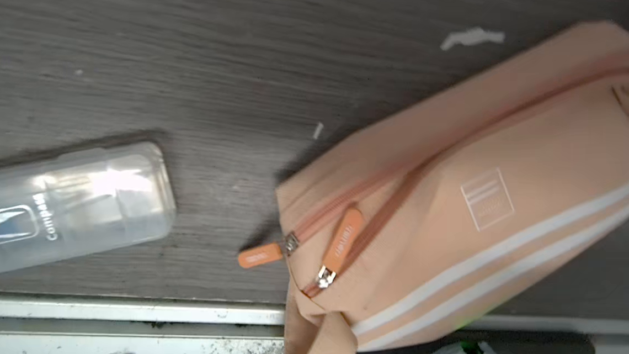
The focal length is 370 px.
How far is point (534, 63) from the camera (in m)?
0.18
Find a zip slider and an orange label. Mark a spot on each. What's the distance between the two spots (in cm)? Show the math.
Zip slider: pixel (350, 227), depth ≈ 17.4 cm
Orange label: pixel (254, 257), depth ≈ 19.0 cm
Difference in the image plane ≈ 5.1 cm
Depth difference = 19.0 - 17.4 = 1.6 cm
Distance = √(difference in the image plane² + depth difference²) = √(5.1² + 1.6²) = 5.3 cm
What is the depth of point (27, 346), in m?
0.19
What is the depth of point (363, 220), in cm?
17.6
